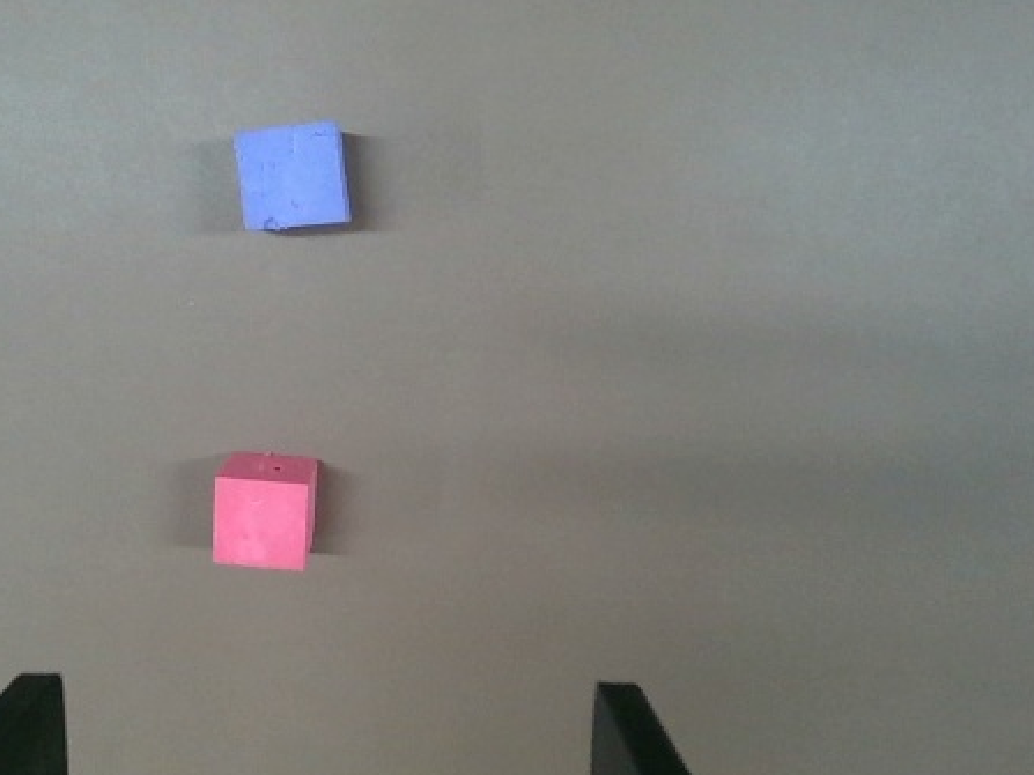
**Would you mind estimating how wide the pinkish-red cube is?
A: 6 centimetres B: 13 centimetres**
A

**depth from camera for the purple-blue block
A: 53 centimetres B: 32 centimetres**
A

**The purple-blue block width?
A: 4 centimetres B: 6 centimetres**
B

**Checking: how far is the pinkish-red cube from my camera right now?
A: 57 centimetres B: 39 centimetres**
A

